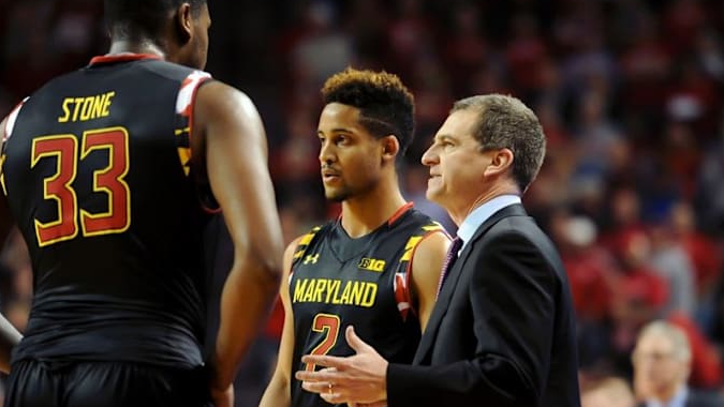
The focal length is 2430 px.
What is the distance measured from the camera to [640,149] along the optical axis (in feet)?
90.0

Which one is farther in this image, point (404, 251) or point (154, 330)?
point (404, 251)

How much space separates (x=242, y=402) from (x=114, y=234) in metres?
11.9

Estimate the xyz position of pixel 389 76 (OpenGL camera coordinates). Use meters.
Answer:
(0.12, 0.53, -10.13)

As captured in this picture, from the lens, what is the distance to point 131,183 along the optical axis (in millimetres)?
6588

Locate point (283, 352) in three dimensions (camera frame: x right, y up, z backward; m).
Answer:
(-0.31, -0.60, -9.68)

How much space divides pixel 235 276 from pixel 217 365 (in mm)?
371

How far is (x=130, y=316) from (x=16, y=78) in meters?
23.2

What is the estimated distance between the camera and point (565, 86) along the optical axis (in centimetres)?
2906

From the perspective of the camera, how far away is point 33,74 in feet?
96.2

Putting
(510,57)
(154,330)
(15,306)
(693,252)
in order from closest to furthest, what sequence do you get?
(154,330) < (15,306) < (693,252) < (510,57)

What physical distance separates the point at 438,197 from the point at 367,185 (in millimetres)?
1549

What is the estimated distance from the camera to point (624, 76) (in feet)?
96.3

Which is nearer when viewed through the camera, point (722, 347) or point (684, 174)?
point (722, 347)

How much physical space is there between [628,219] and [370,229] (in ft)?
49.2

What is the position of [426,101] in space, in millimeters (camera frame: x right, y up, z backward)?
(733, 1166, -27627)

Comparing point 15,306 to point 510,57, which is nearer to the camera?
point 15,306

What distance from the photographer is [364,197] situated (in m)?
9.70

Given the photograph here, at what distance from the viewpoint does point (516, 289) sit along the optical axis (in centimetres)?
717

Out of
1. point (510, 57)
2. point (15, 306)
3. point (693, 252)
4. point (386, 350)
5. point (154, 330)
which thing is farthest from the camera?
point (510, 57)

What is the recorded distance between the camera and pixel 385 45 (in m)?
30.3

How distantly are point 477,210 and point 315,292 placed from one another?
1.70 m

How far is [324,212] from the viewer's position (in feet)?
83.4
